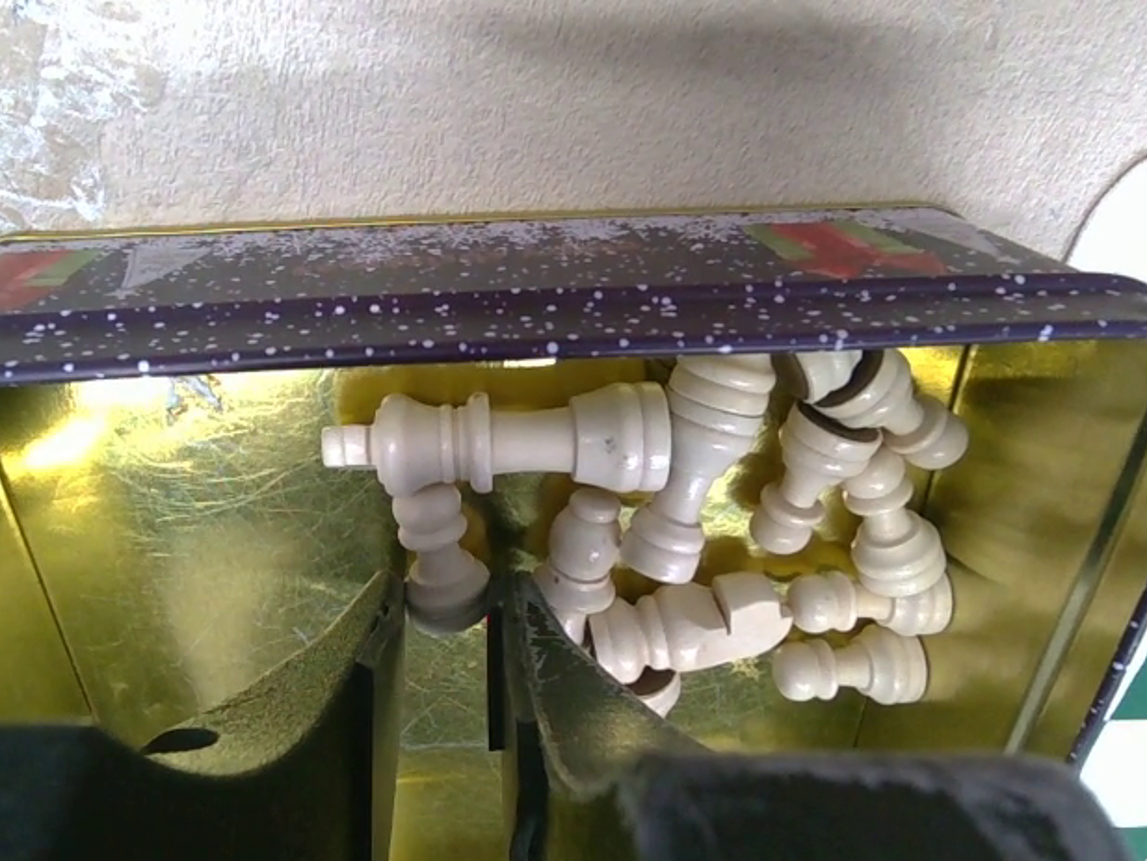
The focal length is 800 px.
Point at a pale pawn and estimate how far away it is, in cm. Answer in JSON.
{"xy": [876, 664], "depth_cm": 15.7}
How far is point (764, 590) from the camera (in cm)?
14.9
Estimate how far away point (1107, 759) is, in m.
0.201
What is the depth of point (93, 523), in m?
0.143
